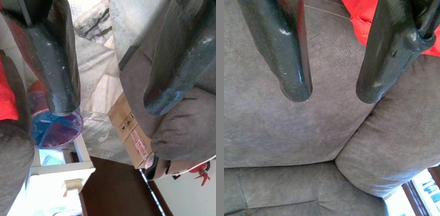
The depth of pixel 40,181 is 876 mm.
Measured from the camera, the cardboard box seen at 130,130 is 1058 mm away.
For pixel 114,78 versus pixel 133,20, closer to the camera is pixel 133,20.
Pixel 126,142 and pixel 114,78 sit about 391 mm from each other.
The direct distance between pixel 54,177 and the cardboard box seen at 130,130 works out to 497 mm.
Pixel 133,20 lies at a distance from pixel 82,154 of about 765 mm.
